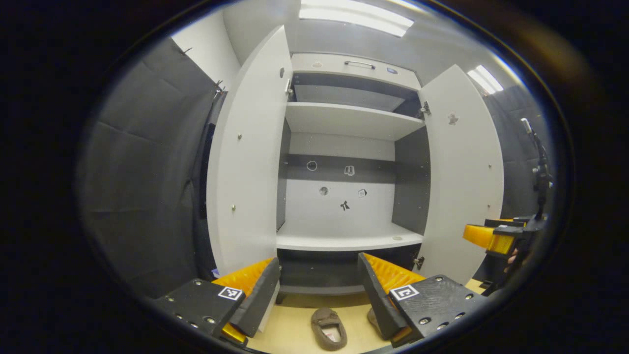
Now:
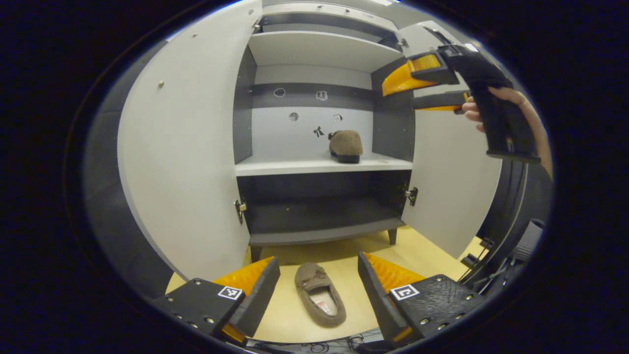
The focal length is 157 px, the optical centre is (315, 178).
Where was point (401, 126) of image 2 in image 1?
[417, 200]
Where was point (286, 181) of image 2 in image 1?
hidden
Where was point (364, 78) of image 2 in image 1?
[388, 149]
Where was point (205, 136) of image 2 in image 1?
[259, 227]
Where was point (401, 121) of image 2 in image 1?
[418, 197]
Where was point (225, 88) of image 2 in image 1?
[271, 177]
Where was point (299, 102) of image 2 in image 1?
[329, 176]
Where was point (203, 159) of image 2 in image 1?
[258, 244]
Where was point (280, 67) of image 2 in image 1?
[313, 138]
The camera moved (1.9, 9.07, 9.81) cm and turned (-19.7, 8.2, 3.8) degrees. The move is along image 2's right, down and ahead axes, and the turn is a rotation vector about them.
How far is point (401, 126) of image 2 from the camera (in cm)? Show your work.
Same point in image 1: (417, 200)
Lens distortion: too large to triangulate
Estimated depth ~ 44.1 cm
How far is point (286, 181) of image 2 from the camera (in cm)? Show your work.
Same point in image 1: hidden, so can't triangulate
Estimated depth ~ 61.2 cm
